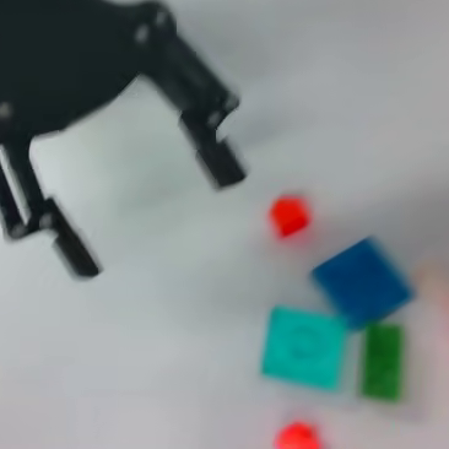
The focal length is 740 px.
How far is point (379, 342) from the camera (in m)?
0.31
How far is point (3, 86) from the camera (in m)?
0.26
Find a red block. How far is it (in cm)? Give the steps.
Position in the image: (291, 210)
Opposite edges: (281, 197), (297, 229)
Apparent size = √((297 - 281)² + (229 - 197)²) = 36 px
Actual size ≈ 1.7 cm
Depth = focal length · actual size / apparent size = 740 · 1.7 / 36 = 34.9 cm
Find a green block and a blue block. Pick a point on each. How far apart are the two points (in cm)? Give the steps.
Green block: pixel (383, 349), depth ≈ 31.2 cm
Blue block: pixel (367, 290), depth ≈ 32.2 cm
Difference across the image ≈ 2.3 cm
Depth difference = 32.2 - 31.2 = 1.0 cm
Distance = √(difference across the image² + depth difference²) = √(2.3² + 1.0²) = 2.5 cm
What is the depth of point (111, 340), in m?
0.35
